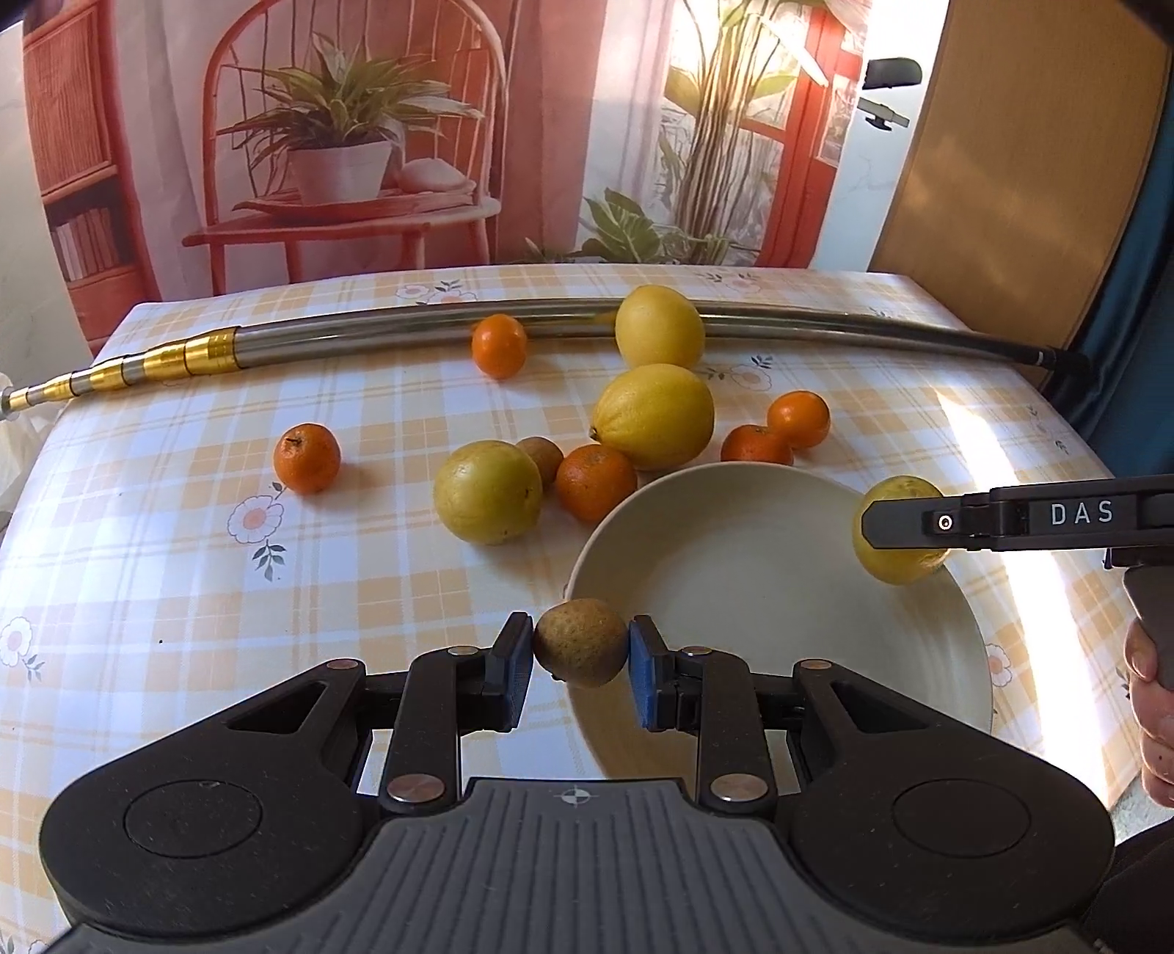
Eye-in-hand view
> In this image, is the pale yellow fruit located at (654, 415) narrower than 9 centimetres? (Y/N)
Y.
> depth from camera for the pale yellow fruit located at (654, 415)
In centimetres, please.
The distance between the lens and the pale yellow fruit located at (654, 415) is 25.6 centimetres.
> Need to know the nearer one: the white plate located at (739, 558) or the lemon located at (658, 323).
In this photo, of the white plate located at (739, 558) and the lemon located at (658, 323), the one closer to the camera is the white plate.
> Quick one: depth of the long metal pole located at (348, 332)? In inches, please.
Relative to the camera, the long metal pole located at (348, 332) sits at a depth of 12.8 inches.
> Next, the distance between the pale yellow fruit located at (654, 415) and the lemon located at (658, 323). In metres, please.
The real-world distance between the pale yellow fruit located at (654, 415) and the lemon located at (658, 323) is approximately 0.087 metres.
